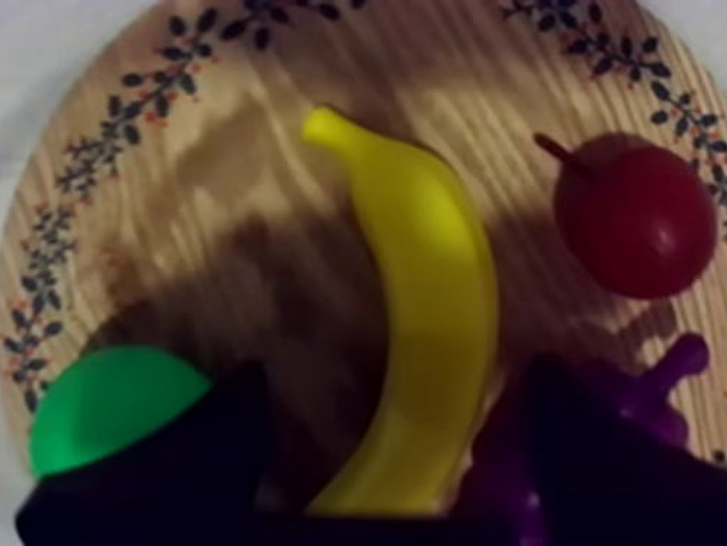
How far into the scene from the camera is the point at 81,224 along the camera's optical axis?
0.173 metres

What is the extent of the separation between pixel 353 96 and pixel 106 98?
8.2 cm

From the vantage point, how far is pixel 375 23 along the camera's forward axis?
167mm

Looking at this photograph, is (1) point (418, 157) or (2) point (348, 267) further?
(2) point (348, 267)

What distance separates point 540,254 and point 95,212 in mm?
150

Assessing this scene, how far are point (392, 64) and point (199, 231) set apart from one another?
0.269 feet

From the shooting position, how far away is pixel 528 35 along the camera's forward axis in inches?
6.58

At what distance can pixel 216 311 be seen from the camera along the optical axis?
18.4 cm

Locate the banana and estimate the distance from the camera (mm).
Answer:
(424,305), 153 mm

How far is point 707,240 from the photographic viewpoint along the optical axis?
0.468ft

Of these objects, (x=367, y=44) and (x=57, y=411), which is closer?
(x=57, y=411)

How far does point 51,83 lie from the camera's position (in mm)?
169

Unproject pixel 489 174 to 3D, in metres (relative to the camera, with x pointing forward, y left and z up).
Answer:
(0.178, -0.041, 0.032)

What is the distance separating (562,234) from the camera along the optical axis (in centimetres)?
17.6

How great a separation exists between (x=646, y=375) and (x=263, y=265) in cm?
12.8

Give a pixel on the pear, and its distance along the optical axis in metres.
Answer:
(112, 408), 0.139 metres

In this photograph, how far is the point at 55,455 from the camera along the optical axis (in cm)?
13.4

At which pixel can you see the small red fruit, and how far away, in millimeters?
(639,215), 144 millimeters

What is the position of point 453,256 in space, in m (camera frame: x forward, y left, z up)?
(0.153, -0.024, 0.005)

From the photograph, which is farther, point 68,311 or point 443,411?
point 68,311
